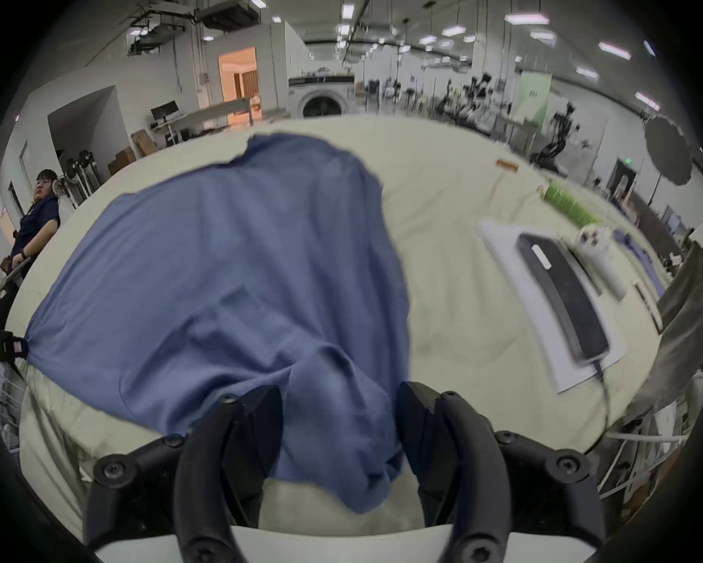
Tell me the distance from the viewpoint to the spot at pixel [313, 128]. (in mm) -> 592
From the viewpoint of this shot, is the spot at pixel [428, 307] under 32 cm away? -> yes
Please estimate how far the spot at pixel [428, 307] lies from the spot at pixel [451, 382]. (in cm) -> 6.3
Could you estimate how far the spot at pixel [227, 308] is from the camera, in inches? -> 6.8
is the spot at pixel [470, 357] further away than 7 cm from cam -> yes
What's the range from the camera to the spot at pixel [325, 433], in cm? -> 11.6
